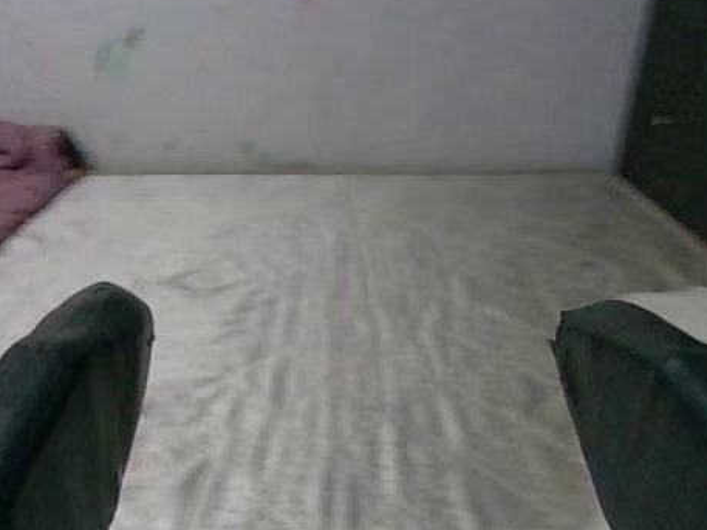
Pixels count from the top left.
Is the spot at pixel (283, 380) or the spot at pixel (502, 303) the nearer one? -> the spot at pixel (283, 380)
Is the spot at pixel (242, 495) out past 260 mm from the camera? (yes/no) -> yes
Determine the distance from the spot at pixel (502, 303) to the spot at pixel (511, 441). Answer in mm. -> 279 mm
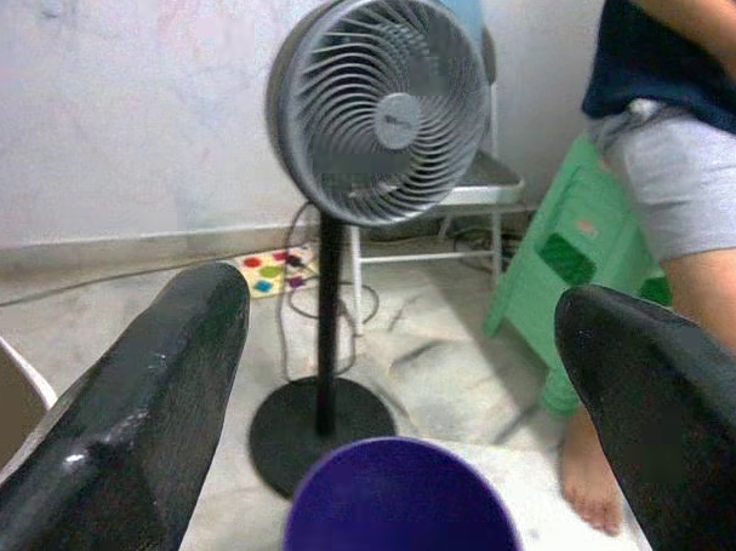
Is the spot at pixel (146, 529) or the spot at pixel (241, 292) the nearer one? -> the spot at pixel (146, 529)
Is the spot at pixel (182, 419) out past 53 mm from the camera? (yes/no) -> yes
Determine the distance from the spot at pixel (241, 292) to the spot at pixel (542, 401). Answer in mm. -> 1098 mm
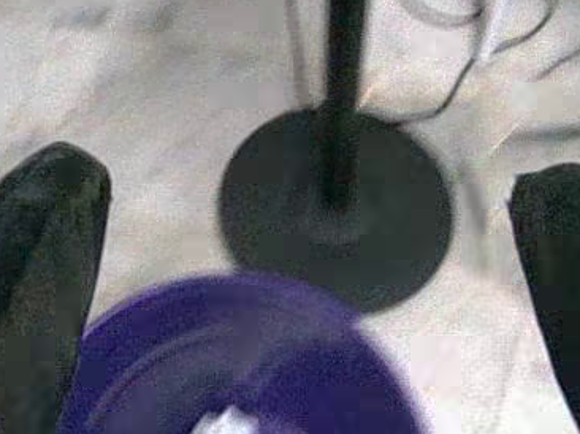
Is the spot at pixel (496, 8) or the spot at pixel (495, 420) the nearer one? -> the spot at pixel (495, 420)
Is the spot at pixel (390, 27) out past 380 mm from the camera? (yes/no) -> yes
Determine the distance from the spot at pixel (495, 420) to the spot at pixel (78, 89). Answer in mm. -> 664 mm
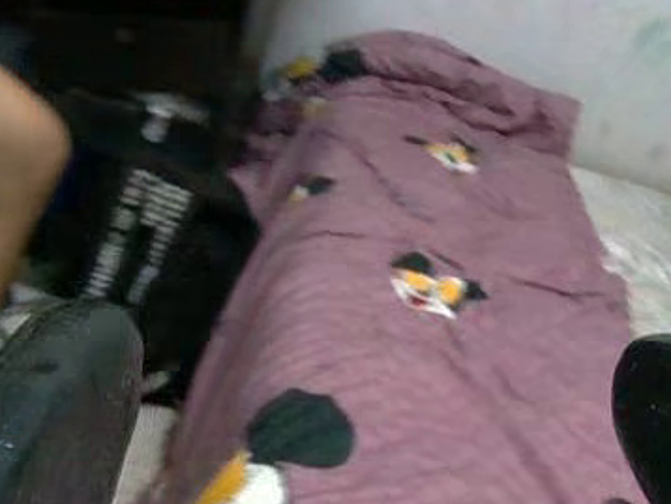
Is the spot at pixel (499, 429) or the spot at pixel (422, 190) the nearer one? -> the spot at pixel (499, 429)
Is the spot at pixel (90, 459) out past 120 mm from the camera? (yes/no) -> no
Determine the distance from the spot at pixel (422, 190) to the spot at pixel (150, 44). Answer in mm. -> 410 mm
